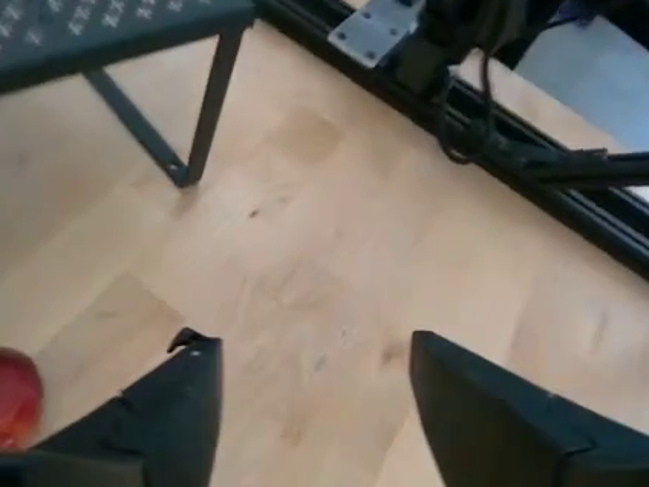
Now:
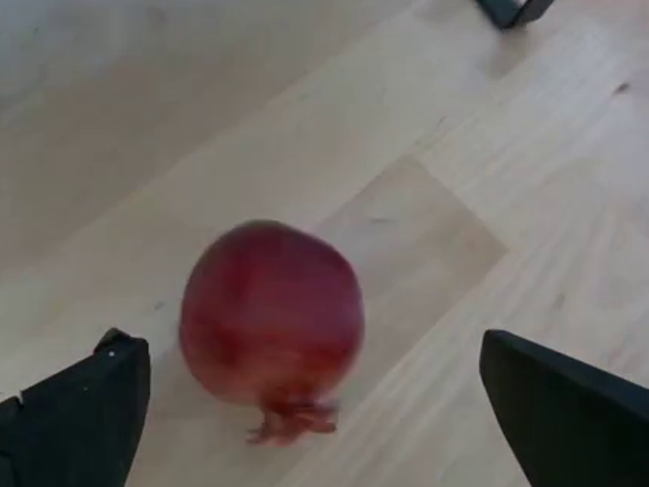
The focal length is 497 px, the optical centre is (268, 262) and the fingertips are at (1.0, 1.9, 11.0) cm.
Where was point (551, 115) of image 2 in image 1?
[212, 236]
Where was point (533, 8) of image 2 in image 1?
[194, 172]
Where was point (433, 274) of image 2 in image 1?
[143, 340]
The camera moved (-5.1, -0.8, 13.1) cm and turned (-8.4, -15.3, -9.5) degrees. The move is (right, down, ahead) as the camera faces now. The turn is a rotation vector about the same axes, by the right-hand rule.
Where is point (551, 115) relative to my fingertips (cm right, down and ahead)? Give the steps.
In image 1: (212, 236)
Lens distortion: small
Without the rotation = (212, 236) rotated by (8.4, 15.3, 9.5) degrees = (357, 163)
Parallax in x = 357 − 551 = -194 px
Pixels from centre = 357 − 268 = 89 px
Depth = (focal length × move right − pixels from centre × move ahead) / parallax = (497 × (-5.1) − 89 × 13.1) / (-194) = (-2534.7 − 1165.9) / (-194) = -3700.6 / (-194) = 19.1 cm
Right of the camera = (x − centre x) × depth / focal length = (551 − 268) × 19.1 / 497 = 10.9 cm
Down from the camera = (y − centre y) × depth / focal length = (115 − 262) × 19.1 / 497 = -5.6 cm
Offset = (right, down, depth) − fingertips = (10.9, -5.6, 19.1) − (1.0, 1.9, 11.0) = (9.9, -7.5, 8.1) cm
Between the fingers? no
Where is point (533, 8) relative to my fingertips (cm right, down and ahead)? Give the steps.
In image 1: (194, 172)
Lens distortion: small
Without the rotation = (194, 172) rotated by (8.4, 15.3, 9.5) degrees = (350, 94)
Parallax in x = 350 − 533 = -183 px
Pixels from centre = 350 − 268 = 82 px
Depth = (focal length × move right − pixels from centre × move ahead) / parallax = (497 × (-5.1) − 82 × 13.1) / (-183) = (-2534.7 − 1074.2) / (-183) = -3608.9 / (-183) = 19.7 cm
Right of the camera ≈ 10.6 cm
Down from the camera ≈ -10.2 cm
Offset = (right, down, depth) − fingertips = (10.6, -10.2, 19.7) − (1.0, 1.9, 11.0) = (9.6, -12.1, 8.7) cm
Between the fingers? no
